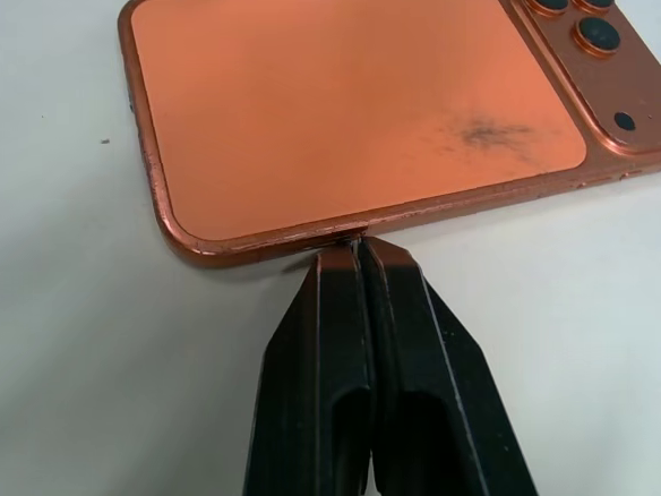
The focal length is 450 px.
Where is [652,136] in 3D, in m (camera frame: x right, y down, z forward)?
(0.091, -0.032, 0.123)

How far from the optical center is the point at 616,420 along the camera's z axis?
0.104 meters

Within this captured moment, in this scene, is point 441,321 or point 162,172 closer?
point 441,321

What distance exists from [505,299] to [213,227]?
0.235 feet

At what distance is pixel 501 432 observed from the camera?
0.178 feet

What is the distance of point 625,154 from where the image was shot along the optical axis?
0.119 meters

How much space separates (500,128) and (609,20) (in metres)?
0.070

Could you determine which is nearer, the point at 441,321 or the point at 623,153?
the point at 441,321

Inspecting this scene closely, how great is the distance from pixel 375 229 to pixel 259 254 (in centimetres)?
2.6

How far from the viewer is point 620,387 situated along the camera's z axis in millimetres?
108

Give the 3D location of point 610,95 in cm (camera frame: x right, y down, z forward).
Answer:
(8.1, -4.4, 12.6)

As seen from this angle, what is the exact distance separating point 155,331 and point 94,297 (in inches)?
0.62

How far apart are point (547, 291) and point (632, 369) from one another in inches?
1.16

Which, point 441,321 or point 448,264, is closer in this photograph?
point 441,321

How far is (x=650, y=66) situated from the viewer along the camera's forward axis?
5.37 inches

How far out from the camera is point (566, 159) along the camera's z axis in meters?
0.114

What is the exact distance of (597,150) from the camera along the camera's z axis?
4.63 inches

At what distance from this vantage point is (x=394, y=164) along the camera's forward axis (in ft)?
0.339

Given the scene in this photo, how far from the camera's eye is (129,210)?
10.2cm

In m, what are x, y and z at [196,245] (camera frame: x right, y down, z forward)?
(-0.027, -0.001, 0.087)

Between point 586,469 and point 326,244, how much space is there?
7.8 cm
